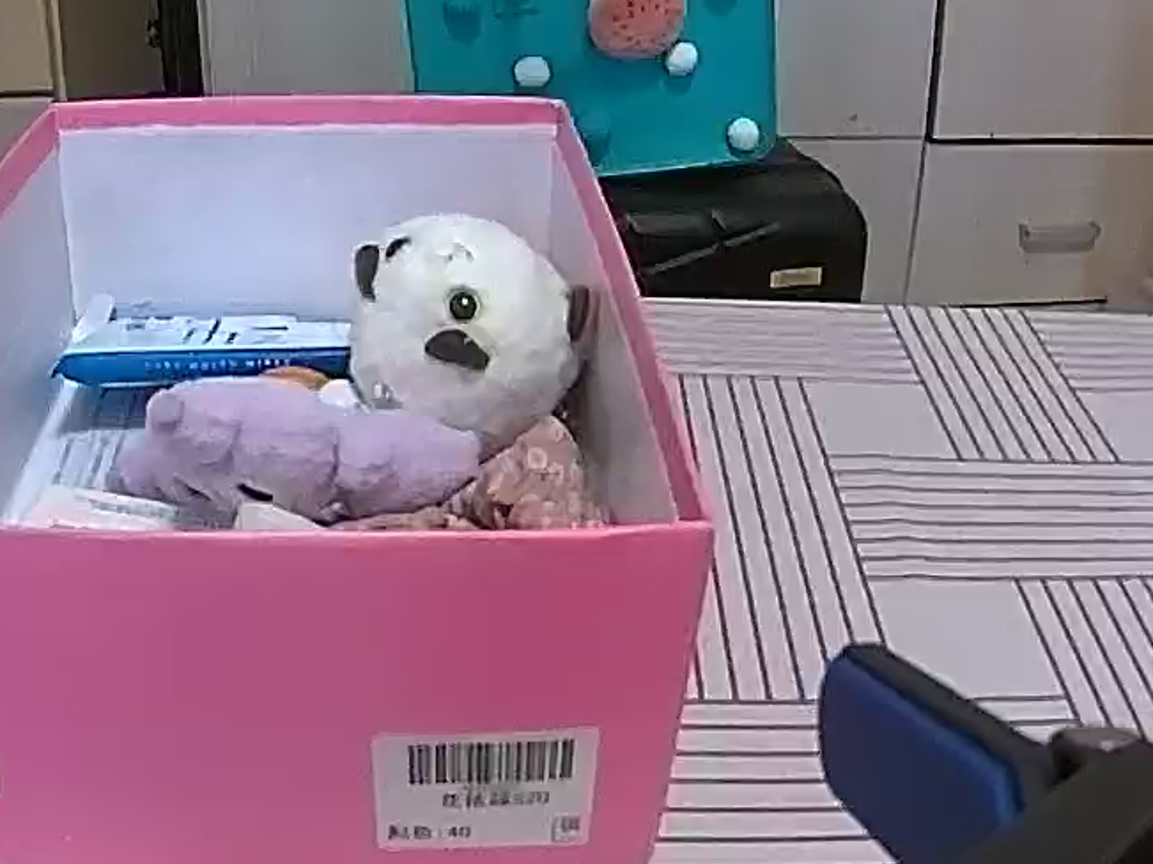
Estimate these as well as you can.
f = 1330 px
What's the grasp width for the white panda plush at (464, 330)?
7.5 centimeters
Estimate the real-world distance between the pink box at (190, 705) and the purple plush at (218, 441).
10.7 centimeters
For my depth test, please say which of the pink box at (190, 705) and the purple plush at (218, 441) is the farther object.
the purple plush
